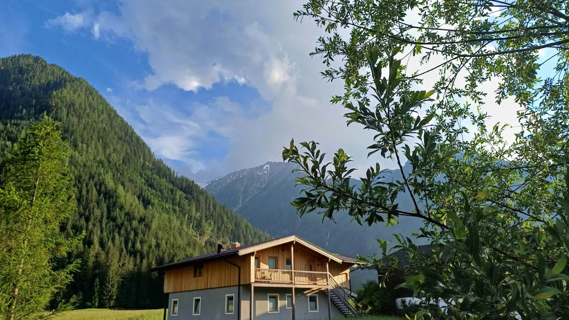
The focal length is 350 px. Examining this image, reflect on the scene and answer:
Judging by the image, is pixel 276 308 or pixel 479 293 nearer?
pixel 479 293

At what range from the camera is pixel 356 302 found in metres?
24.9

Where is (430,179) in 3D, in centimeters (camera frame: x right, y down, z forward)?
(110, 15, 260)

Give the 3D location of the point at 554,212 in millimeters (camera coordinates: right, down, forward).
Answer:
(2680, 524, 3443)

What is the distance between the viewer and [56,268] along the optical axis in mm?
55875

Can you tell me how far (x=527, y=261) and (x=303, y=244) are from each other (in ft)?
77.2

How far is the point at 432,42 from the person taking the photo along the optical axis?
4.05 meters

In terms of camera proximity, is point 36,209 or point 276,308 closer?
point 36,209

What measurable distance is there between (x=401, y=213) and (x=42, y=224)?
15.4 m

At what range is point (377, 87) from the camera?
1870 millimetres

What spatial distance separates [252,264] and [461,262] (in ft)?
69.5

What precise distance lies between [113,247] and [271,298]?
5164cm

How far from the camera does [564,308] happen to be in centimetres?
134

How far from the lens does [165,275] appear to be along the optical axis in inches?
1117

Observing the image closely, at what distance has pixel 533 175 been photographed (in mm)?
3957

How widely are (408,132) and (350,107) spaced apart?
1.19 ft

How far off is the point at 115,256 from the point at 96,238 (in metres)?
9.95

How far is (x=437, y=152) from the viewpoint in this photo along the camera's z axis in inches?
116

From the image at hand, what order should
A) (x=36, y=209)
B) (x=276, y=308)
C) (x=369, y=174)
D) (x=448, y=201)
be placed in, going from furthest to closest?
1. (x=276, y=308)
2. (x=36, y=209)
3. (x=448, y=201)
4. (x=369, y=174)

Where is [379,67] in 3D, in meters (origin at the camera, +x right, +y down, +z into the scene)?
(0.50, -0.48, 1.81)

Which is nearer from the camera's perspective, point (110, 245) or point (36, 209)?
point (36, 209)

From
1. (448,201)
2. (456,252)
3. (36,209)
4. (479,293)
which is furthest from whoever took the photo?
(36,209)

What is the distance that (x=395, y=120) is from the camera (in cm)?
192
